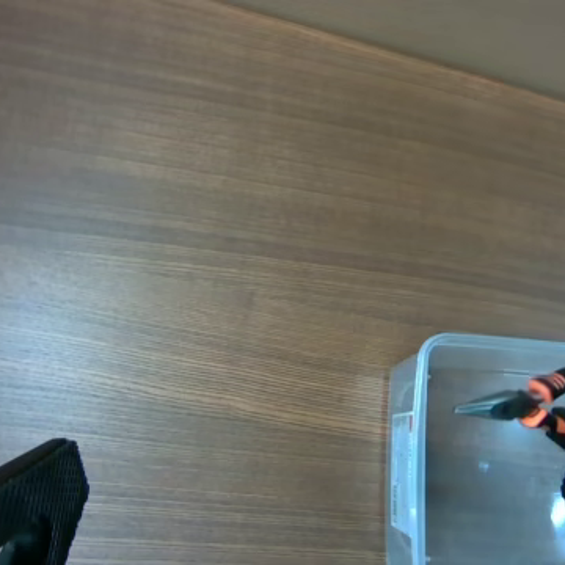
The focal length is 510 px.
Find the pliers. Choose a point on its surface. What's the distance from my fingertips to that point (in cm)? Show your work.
Where the fingertips would meet: pixel (325, 464), depth ≈ 9.5 cm
Pliers: pixel (524, 413), depth ≈ 38.4 cm
Ahead = object depth - fingertip depth = 38.4 - 9.5 = 28.9 cm
Right of the fingertips ≈ 14.8 cm
Down from the fingertips ≈ 6.4 cm
Total distance = √(ahead² + right² + down²) = √(28.9² + 14.8² + 6.4²) = 33.1 cm
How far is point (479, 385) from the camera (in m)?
0.446
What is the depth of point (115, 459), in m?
0.374
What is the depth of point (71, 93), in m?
0.443
